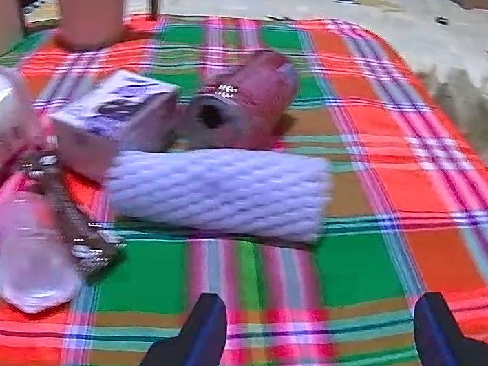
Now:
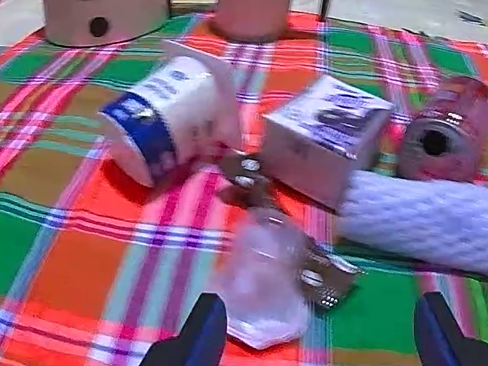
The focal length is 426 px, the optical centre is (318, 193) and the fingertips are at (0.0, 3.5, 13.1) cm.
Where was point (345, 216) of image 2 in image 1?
[112, 193]
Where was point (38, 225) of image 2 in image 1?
out of view
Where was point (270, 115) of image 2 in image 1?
[56, 114]
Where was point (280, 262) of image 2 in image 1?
[53, 240]
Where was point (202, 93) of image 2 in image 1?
[5, 104]
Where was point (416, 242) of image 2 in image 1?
[178, 210]
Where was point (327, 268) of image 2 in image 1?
[97, 242]
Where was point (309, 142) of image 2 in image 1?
[83, 132]
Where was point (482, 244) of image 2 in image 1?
[244, 205]
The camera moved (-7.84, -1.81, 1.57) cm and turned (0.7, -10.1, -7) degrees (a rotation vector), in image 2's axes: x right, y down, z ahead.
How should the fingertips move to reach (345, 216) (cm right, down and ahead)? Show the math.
Match in image 1: (112, 193)
Lens distortion: too large to triangulate
Estimated depth ≈ 19.1 cm
Right of the camera = (x − centre x) × depth ÷ focal length = (345 − 318) × 19.1 ÷ 426 = 1.2 cm
Down from the camera = (y − centre y) × depth ÷ focal length = (216 − 193) × 19.1 ÷ 426 = 1.0 cm
From the fingertips = (right, down, depth) − fingertips = (1.2, 1.0, 19.1) − (0.0, 3.5, 13.1) = (1.2, -2.5, 6.0) cm
Is that point where the fingertips would close? no
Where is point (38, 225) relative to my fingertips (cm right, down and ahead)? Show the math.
Match in image 1: out of view, so can't triangulate
Estimated depth ≈ 17.9 cm
Right of the camera ≈ -14.0 cm
Down from the camera ≈ 1.6 cm
From the fingertips = (right, down, depth) − fingertips = (-14.0, 1.6, 17.9) − (0.0, 3.5, 13.1) = (-14.0, -1.9, 4.8) cm
Is that point where the fingertips would close? no
